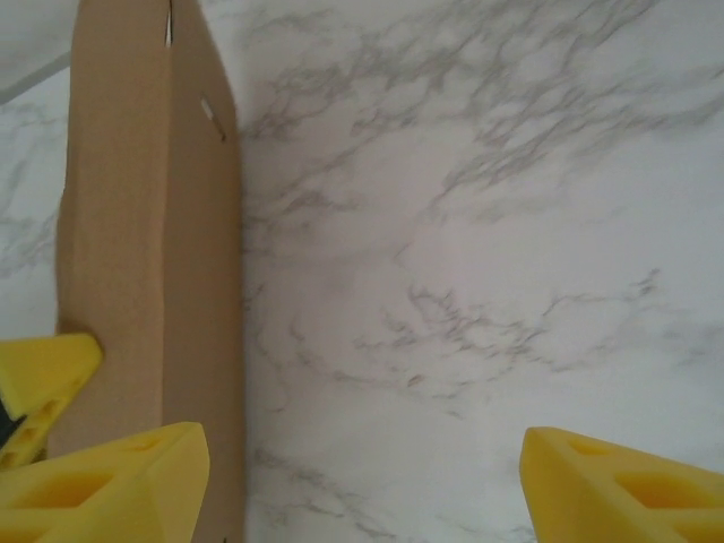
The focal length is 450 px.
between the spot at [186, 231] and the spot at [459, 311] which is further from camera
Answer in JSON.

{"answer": "spot at [459, 311]"}

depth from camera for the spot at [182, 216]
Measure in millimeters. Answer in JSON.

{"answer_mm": 227}

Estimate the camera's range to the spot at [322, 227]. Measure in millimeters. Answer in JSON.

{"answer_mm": 347}

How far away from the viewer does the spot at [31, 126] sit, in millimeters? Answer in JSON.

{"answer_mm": 541}

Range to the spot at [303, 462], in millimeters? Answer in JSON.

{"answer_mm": 334}

